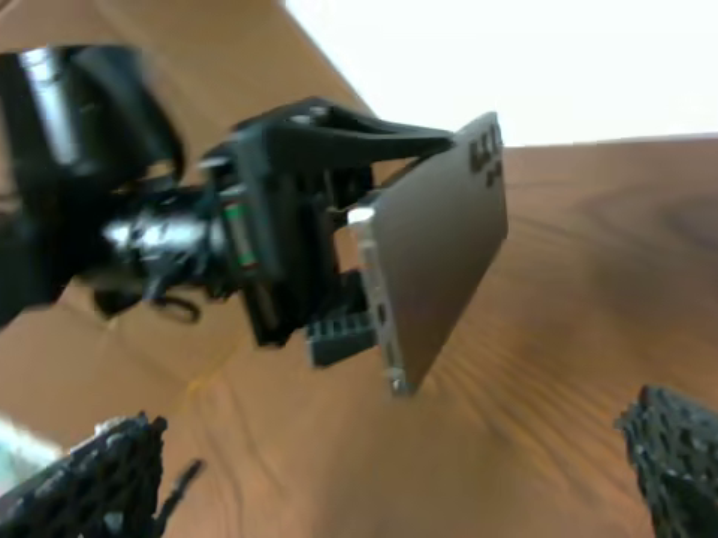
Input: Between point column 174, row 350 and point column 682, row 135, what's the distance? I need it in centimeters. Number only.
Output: 81.4
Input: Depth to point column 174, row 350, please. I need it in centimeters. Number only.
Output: 87.2
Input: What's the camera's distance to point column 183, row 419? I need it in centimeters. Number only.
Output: 83.3
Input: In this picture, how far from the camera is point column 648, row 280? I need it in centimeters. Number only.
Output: 38.4
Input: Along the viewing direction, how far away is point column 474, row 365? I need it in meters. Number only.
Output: 0.455
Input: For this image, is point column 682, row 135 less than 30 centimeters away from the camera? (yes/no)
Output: No
